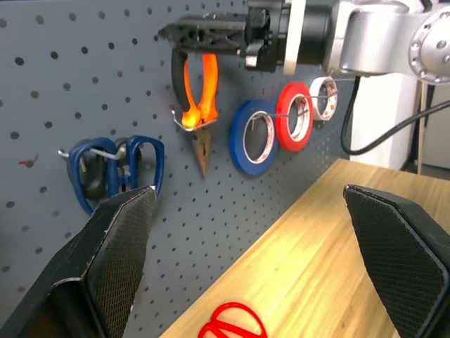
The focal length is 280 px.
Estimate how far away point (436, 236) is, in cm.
6.6
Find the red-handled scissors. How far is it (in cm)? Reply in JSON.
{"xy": [216, 325], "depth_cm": 35.7}
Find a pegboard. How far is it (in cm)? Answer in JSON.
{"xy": [85, 65], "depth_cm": 23.2}
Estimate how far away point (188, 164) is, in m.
0.34
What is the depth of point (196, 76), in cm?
31.8
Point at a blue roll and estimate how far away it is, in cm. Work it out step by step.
Position in the image: (254, 108)
Edge pixels: (253, 100), (253, 174)
Apparent size = 174 − 100 = 74 px
Physical size ≈ 10.9 cm
Distance from the camera = focal length × physical size / apparent size = 280 × 10.9 / 74 = 41.2 cm
